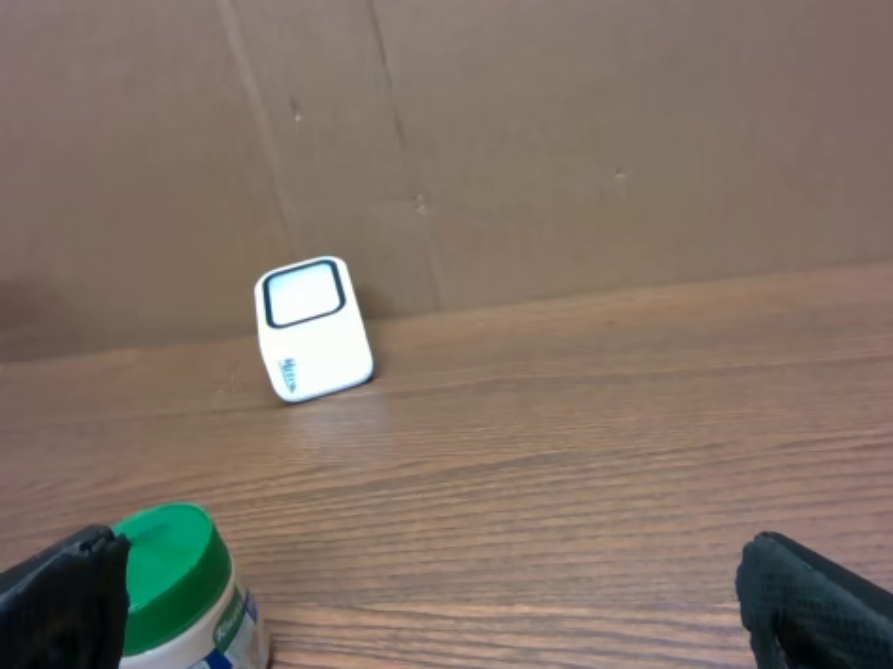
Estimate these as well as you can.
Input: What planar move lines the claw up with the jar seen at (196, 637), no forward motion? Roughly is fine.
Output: Left 11 cm and down 15 cm
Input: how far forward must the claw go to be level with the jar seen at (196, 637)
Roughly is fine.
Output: 11 cm
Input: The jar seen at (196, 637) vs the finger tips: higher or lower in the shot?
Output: Lower
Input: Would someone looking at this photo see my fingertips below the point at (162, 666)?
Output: No
